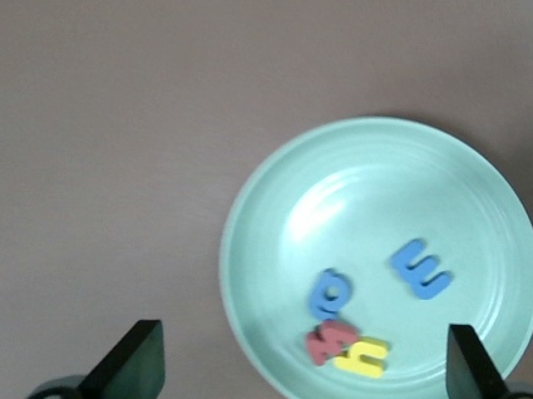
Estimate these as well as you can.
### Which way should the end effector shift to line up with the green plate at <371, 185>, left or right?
Right

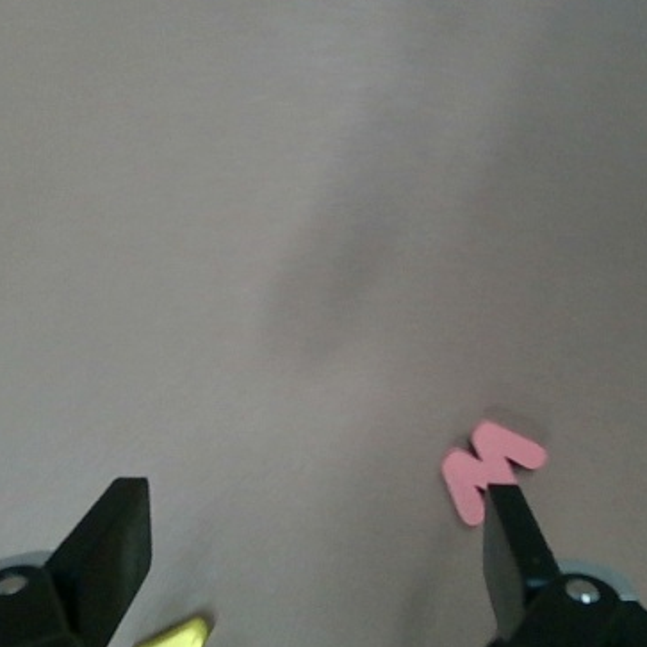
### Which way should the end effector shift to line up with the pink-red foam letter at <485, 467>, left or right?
Right

